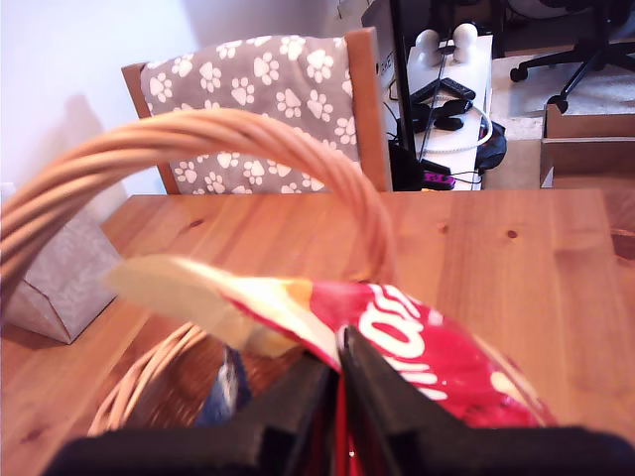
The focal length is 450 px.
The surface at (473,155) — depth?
I'd say 1.124 meters.
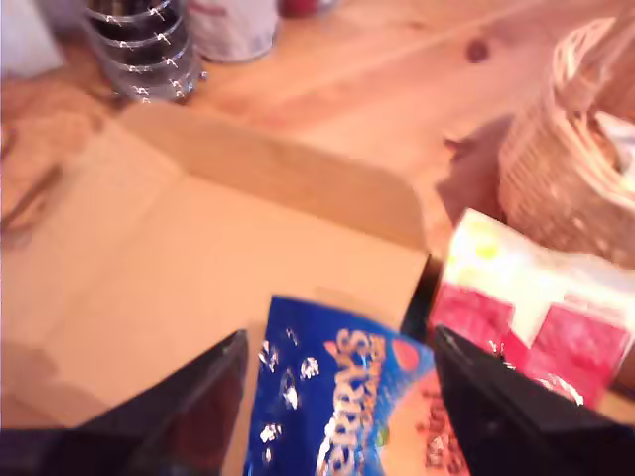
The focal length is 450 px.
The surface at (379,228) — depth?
I'd say 0.303 meters.
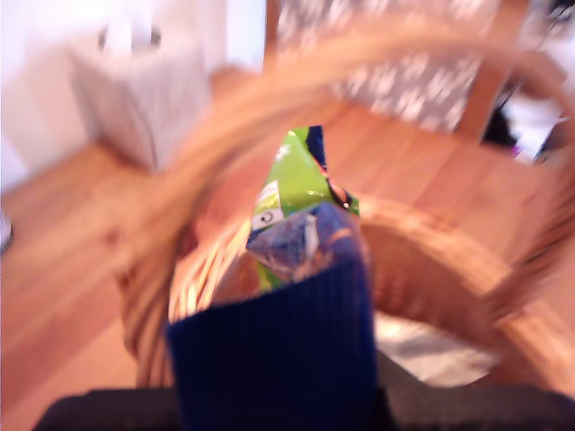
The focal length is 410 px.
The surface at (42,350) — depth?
I'd say 0.316 meters.
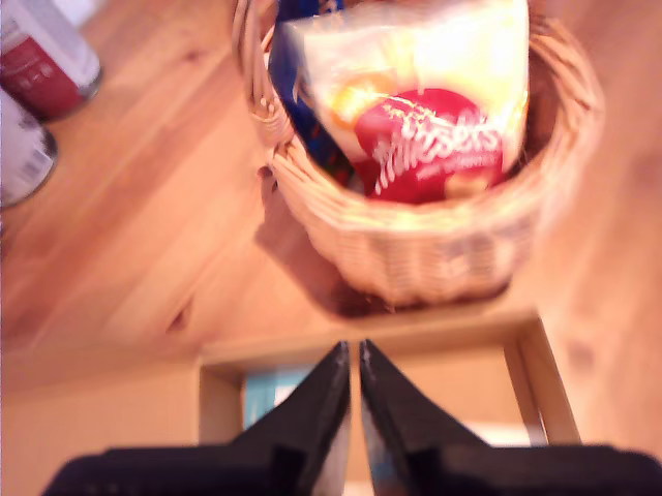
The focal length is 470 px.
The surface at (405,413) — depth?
I'd say 0.089 meters.
